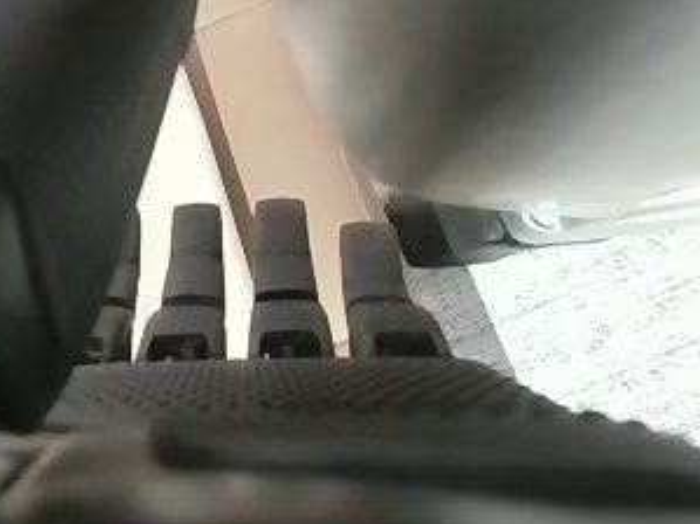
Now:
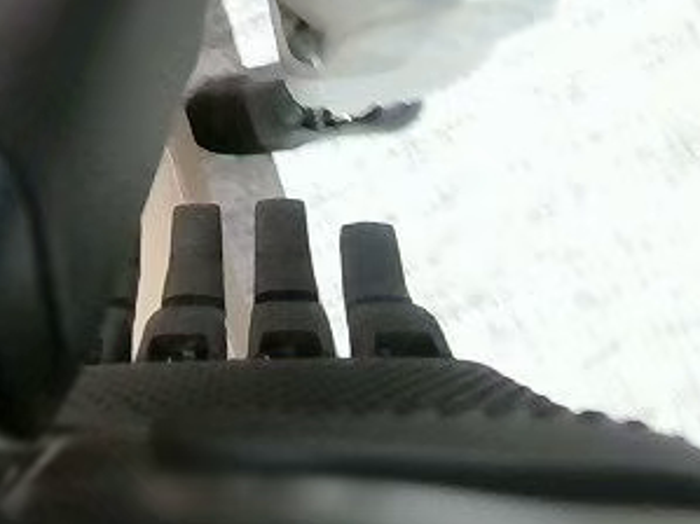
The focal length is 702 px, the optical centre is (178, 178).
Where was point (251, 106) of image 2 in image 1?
[441, 220]
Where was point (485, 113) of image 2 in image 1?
[699, 218]
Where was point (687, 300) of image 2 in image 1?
out of view
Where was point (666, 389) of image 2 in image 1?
out of view
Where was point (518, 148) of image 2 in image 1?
out of view
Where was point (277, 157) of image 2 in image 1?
[469, 268]
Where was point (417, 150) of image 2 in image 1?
[626, 259]
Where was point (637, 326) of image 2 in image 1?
out of view
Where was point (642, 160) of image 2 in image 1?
out of view
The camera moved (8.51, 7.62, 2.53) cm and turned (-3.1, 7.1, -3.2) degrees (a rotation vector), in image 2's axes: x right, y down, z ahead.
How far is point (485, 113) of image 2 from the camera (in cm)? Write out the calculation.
Same point in image 1: (699, 218)
Lens distortion: small
Without the rotation = (699, 218) rotated by (3.1, -7.1, 3.2) degrees = (572, 203)
Shift in y = 203 - 113 = 90 px
Pixels from centre = 203 - 178 = 25 px
Depth = (focal length × move down - pixels from centre × move ahead) / shift = (702 × 7.62 - 25 × 2.53) / 90 = (5349.24 - 63.25) / 90 = 5285.99 / 90 = 58.7 cm
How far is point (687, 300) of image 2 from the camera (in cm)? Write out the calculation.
Same point in image 1: out of view, so can't triangulate
Depth ≈ 56.0 cm
